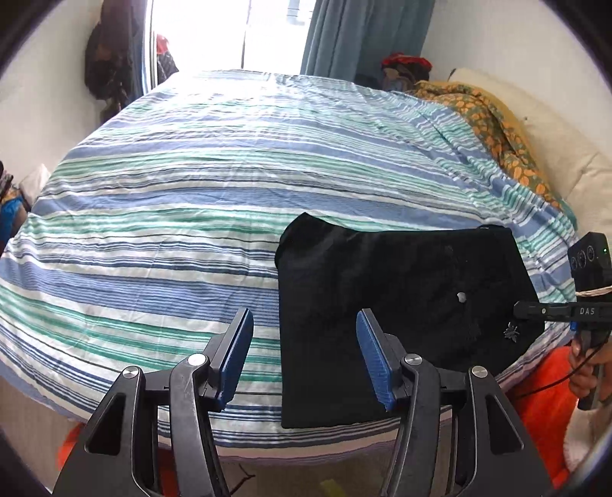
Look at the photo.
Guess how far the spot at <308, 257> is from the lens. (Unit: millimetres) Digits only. 304
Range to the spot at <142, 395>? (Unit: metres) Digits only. 0.055
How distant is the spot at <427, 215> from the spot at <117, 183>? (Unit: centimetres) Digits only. 69.0
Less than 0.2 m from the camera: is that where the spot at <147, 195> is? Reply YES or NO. NO
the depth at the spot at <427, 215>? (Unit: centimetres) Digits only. 47.0
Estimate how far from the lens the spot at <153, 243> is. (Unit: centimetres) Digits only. 30.0
